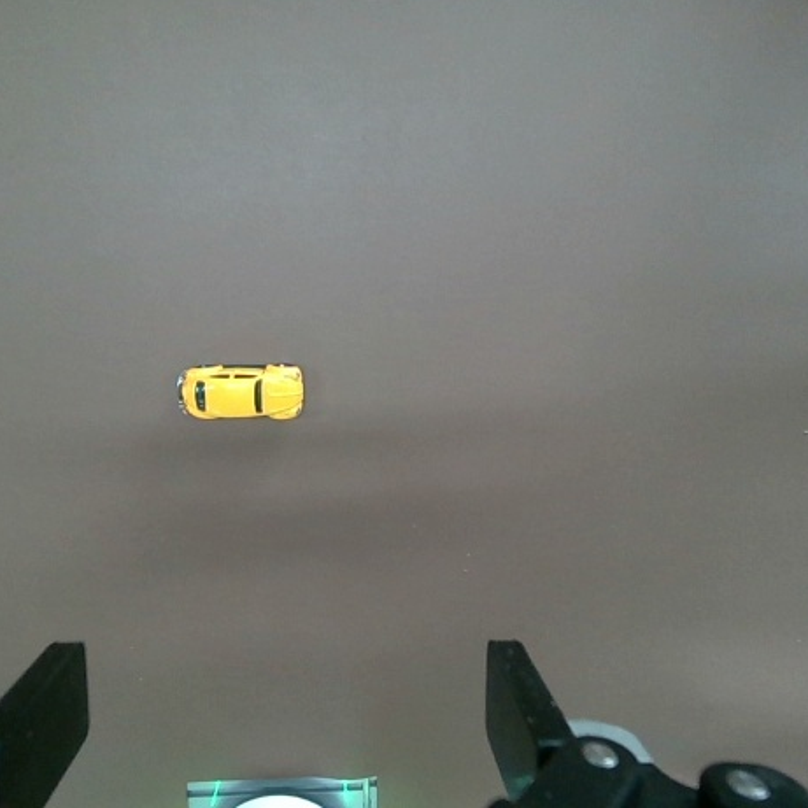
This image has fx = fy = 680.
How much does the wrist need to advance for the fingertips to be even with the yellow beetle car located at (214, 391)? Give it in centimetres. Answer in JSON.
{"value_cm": 42.1}
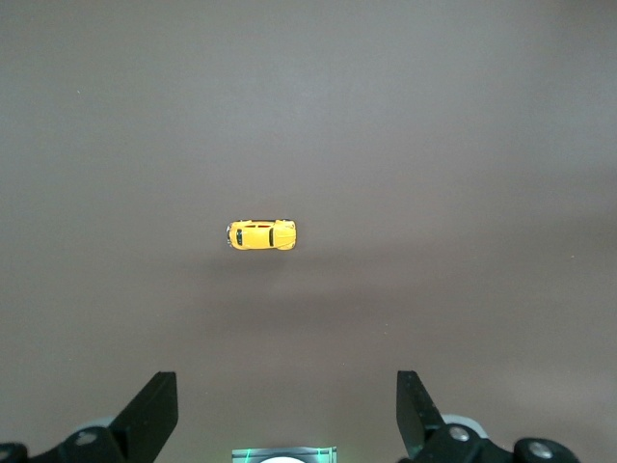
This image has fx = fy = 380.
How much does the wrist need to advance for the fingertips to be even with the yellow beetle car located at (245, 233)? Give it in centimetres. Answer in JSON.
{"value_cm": 42.2}
